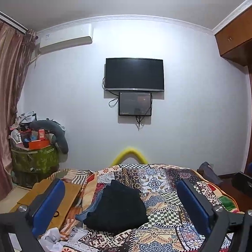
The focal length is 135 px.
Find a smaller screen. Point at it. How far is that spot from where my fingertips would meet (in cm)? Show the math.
Where the fingertips would meet: at (120, 177), depth: about 13.1 cm
Smaller screen: at (135, 103), depth: about 155.4 cm
Ahead = object depth - fingertip depth = 155.4 - 13.1 = 142.3 cm
Right of the fingertips: about 17.4 cm
Down from the fingertips: about -48.1 cm
Straight-line distance = sqrt(ahead^2 + right^2 + down^2) = sqrt(142.3^2 + 17.4^2 + (-48.1)^2) = 151.2 cm
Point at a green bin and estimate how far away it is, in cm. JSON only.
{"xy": [35, 160], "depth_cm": 133.0}
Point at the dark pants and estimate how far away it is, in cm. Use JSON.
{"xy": [118, 208], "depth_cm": 59.2}
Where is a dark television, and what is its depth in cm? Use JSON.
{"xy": [135, 73], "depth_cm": 148.7}
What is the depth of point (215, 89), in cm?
151.3
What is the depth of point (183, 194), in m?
0.10
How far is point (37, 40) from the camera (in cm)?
143.2
